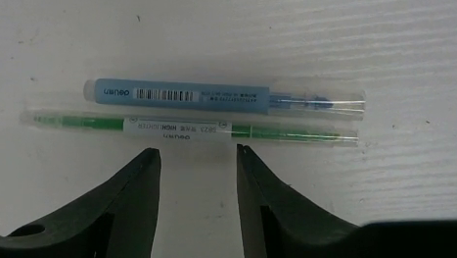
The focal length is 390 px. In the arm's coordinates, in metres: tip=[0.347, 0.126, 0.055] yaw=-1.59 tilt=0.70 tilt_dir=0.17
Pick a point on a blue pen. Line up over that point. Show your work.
Blue pen: at (162, 94)
Spot straight below the gripper: (208, 137)
Gap right in the picture ≈ -0.018 m
Gap up in the picture ≈ 0.020 m
Picture right, in the arm's axes = (cos(yaw), sin(yaw)) = (cos(-1.59), sin(-1.59)) = (-0.019, -1.000)
Picture up, in the arm's axes = (-sin(yaw), cos(yaw)) = (1.000, -0.019)
Move = gap right × picture right + gap up × picture up = -0.018 × (-0.019, -1.000) + 0.020 × (1.000, -0.019) = (0.020, 0.018) m
New position = tip + move = (0.347, 0.126) + (0.020, 0.018) = (0.367, 0.144) m
Length of the move = √(0.020² + 0.018²) = 0.027 m
Lined up before moving (within 0.02 m)? 0.027 ≥ 0.02, so no
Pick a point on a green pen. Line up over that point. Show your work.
Green pen: at (164, 127)
Spot straight below the gripper: (208, 137)
Gap right in the picture ≈ -0.019 m
Gap up in the picture ≈ 0.005 m
Picture right, in the arm's axes = (cos(yaw), sin(yaw)) = (cos(-1.59), sin(-1.59)) = (-0.019, -1.000)
Picture up, in the arm's axes = (-sin(yaw), cos(yaw)) = (1.000, -0.019)
Move = gap right × picture right + gap up × picture up = -0.019 × (-0.019, -1.000) + 0.005 × (1.000, -0.019) = (0.005, 0.019) m
New position = tip + move = (0.347, 0.126) + (0.005, 0.019) = (0.352, 0.145) m
Length of the move = √(0.005² + 0.019²) = 0.01965 m
Lined up before moving (within 0.02 m)? 0.01965 < 0.02, so yes
